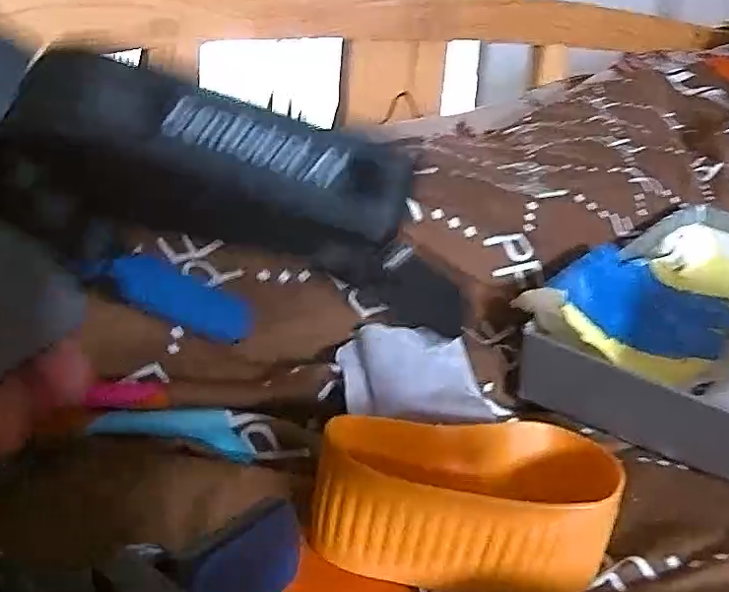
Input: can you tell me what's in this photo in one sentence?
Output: a slightly blurry view of a brown patterned cover with an orange oval container, a grey box holding blue and yellow stuff, and various other colourful items on it, with a wooden frame behind.
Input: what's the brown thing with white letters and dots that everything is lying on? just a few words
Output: a patterned bed cover
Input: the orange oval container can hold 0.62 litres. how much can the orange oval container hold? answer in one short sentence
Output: it can hold 0.62 litres.
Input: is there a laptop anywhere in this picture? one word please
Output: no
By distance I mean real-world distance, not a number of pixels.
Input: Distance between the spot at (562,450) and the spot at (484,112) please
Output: 52.5 centimetres
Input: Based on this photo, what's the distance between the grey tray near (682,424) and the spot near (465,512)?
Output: 12.9 centimetres
